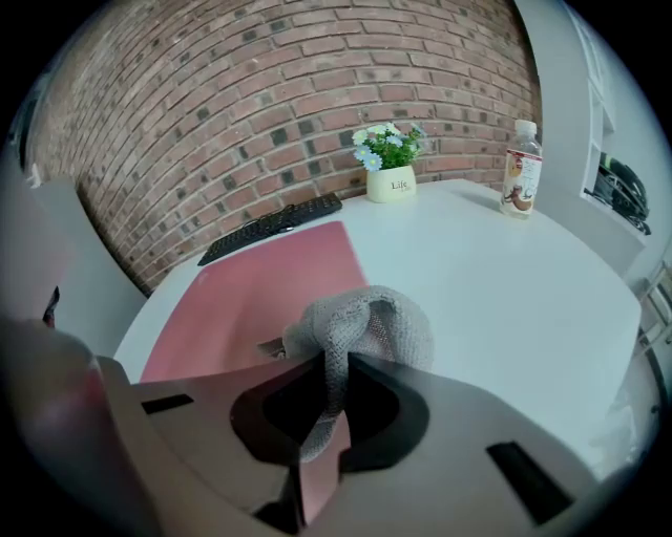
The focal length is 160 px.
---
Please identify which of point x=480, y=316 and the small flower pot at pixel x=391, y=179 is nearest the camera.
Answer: point x=480, y=316
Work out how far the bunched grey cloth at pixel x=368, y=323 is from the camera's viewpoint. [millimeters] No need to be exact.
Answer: 100 millimeters
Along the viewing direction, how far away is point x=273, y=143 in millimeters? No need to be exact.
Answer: 351 millimeters
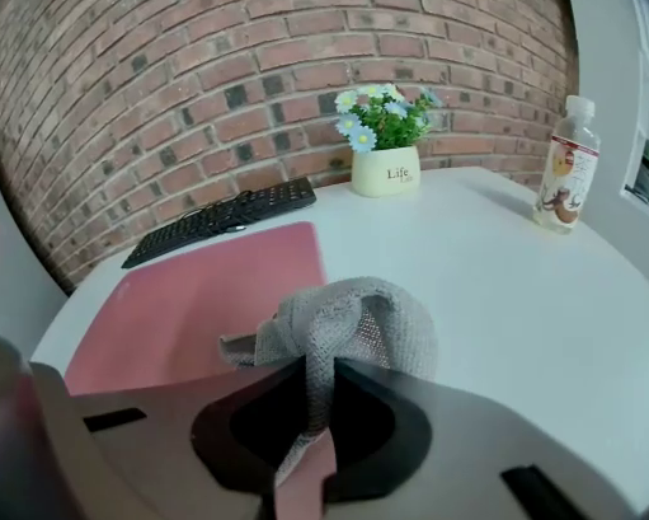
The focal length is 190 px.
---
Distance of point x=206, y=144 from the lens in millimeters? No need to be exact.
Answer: 335 millimeters
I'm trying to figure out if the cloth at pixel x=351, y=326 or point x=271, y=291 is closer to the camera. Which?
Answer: the cloth at pixel x=351, y=326
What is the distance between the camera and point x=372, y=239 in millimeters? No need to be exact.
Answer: 223 millimeters
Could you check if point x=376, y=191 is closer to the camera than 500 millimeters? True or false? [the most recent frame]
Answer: true
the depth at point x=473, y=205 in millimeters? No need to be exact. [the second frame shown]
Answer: 249 millimeters
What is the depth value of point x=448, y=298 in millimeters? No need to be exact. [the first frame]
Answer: 135 millimeters
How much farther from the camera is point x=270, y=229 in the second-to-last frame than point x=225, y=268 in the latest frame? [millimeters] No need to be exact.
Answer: 136 millimeters
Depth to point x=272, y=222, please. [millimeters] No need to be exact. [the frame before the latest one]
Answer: 386 millimeters
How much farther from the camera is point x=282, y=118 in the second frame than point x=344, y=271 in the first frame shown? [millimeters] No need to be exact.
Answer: 135 millimeters
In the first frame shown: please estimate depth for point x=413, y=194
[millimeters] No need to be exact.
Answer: 351 millimeters
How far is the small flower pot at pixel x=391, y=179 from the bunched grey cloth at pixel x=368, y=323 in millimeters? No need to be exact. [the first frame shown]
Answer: 348 millimeters
